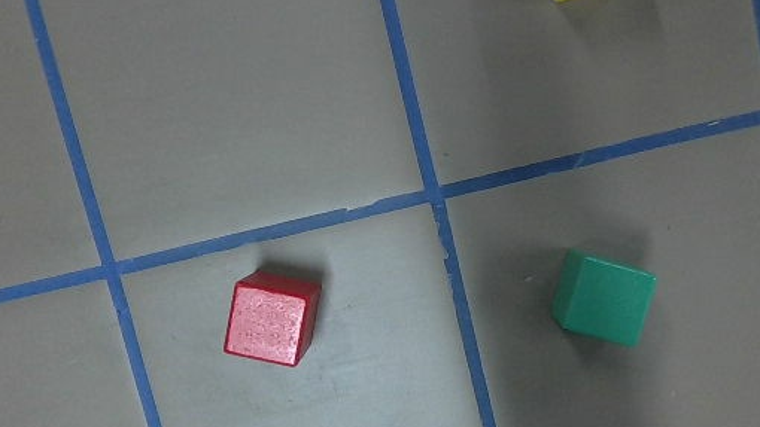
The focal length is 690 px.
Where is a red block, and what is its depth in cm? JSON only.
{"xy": [271, 322], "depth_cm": 44.6}
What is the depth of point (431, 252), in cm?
48.5
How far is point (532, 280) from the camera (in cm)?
48.5
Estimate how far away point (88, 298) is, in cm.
49.4
